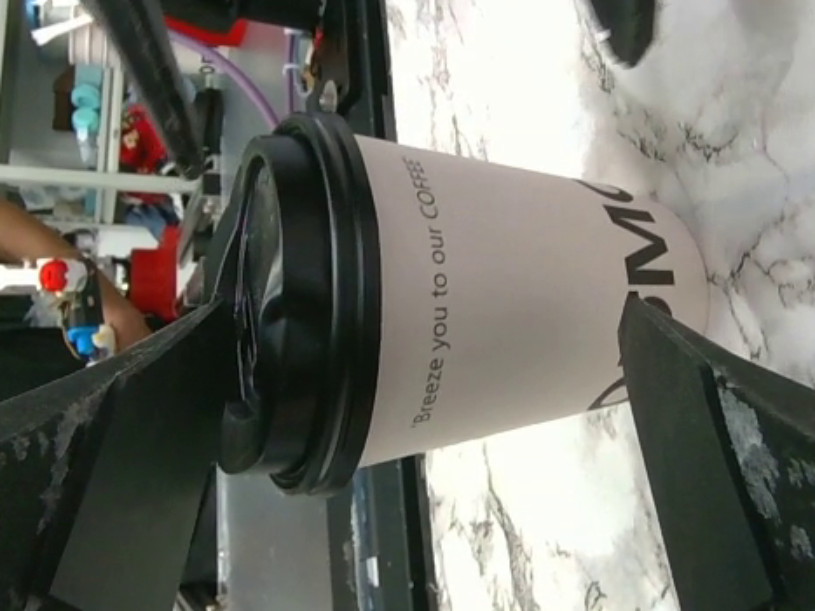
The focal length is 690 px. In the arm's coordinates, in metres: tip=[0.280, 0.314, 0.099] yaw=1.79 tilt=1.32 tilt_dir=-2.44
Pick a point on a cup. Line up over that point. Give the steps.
Cup: pixel (426, 299)
Going straight down, the gripper lands at: (425, 322)
Error right in the picture: about 0.012 m
Error up in the picture: about 0.003 m
Picture right, in the arm's axes = (cos(yaw), sin(yaw)) = (cos(1.79), sin(1.79)) = (-0.217, 0.976)
Picture up, in the arm's axes = (-sin(yaw), cos(yaw)) = (-0.976, -0.217)
Move = error right * picture right + error up * picture up = 0.012 * (-0.217, 0.976) + 0.003 * (-0.976, -0.217) = (-0.006, 0.011) m
Goal = tip + move = (0.280, 0.314) + (-0.006, 0.011) = (0.274, 0.325) m
Length of the move = sqrt((-0.006)^2 + 0.011^2) = 0.013 m
Lined up before moving (within 0.02 m)? 0.013 < 0.02, so yes
